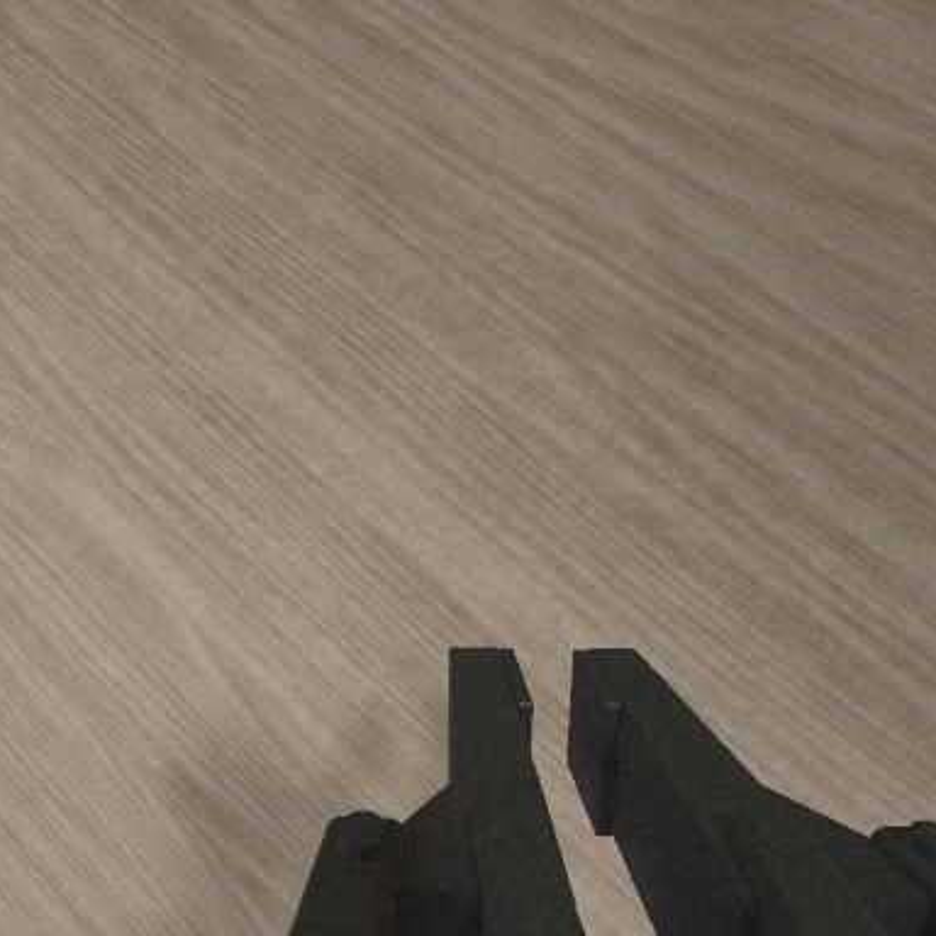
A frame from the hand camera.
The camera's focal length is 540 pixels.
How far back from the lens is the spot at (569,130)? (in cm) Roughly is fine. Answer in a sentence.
It's about 14 centimetres away.
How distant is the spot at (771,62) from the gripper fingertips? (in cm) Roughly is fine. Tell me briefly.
Roughly 15 centimetres.
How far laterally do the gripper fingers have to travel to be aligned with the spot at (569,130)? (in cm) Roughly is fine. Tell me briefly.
2 centimetres right, approximately.
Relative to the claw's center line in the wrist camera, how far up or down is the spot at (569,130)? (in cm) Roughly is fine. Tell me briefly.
Approximately 12 centimetres up.
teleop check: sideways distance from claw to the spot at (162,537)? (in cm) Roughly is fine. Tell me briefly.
Roughly 12 centimetres left for the spot at (162,537).
